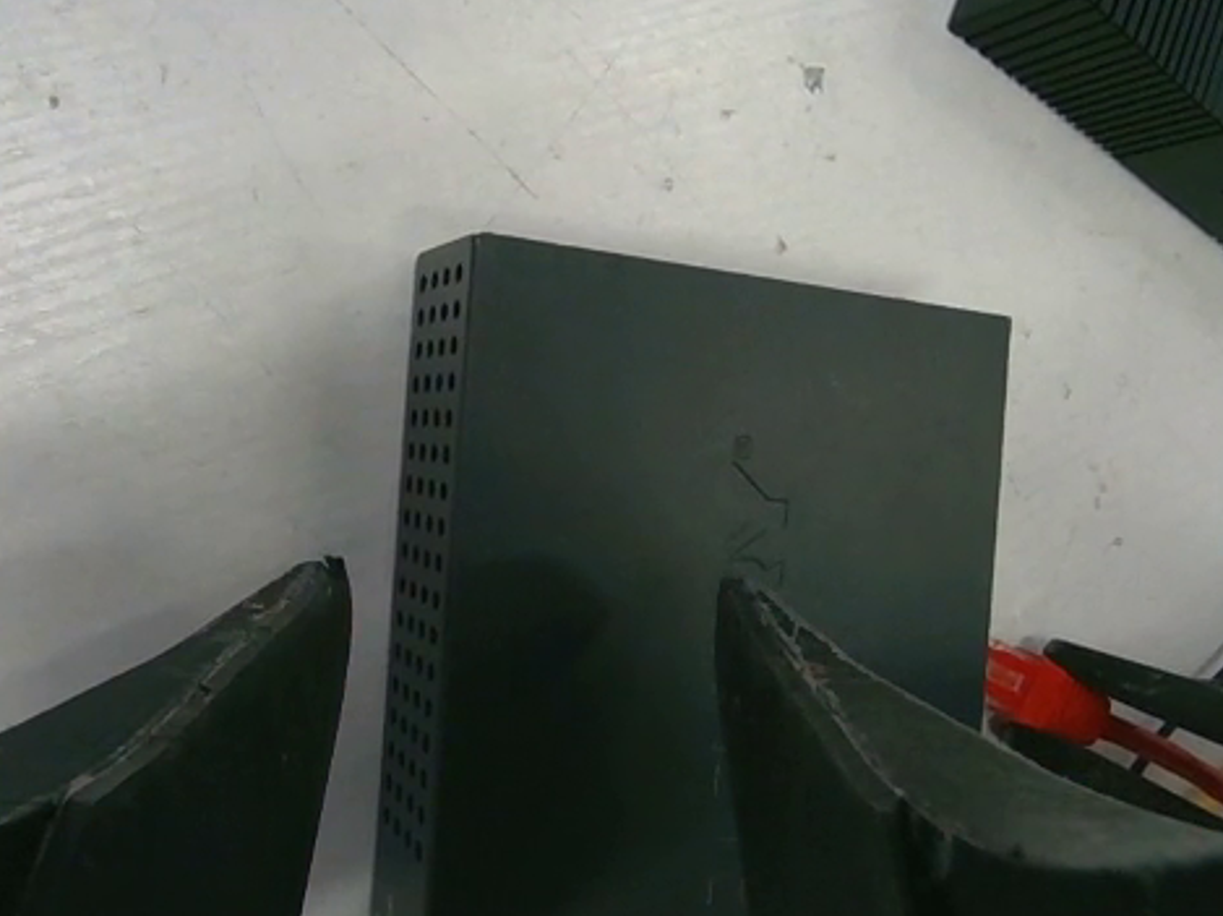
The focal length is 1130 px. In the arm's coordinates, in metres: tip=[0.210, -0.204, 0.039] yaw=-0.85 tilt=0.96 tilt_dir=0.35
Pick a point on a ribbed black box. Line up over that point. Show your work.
Ribbed black box: pixel (1203, 1)
Where the gripper would land: (507, 588)
Gap right in the image ≈ 0.138 m
Gap up in the image ≈ 0.104 m
Image right, in the arm's axes = (cos(yaw), sin(yaw)) = (cos(-0.85), sin(-0.85)) = (0.660, -0.751)
Image up, in the arm's axes = (-sin(yaw), cos(yaw)) = (0.751, 0.660)
Move = gap right × image right + gap up × image up = 0.138 × (0.660, -0.751) + 0.104 × (0.751, 0.660) = (0.169, -0.035) m
Goal = tip + move = (0.210, -0.204) + (0.169, -0.035) = (0.379, -0.239) m
Length of the move = √(0.169² + (-0.035)²) = 0.173 m
Lined up already (within 0.02 m)? 0.173 ≥ 0.02, so no
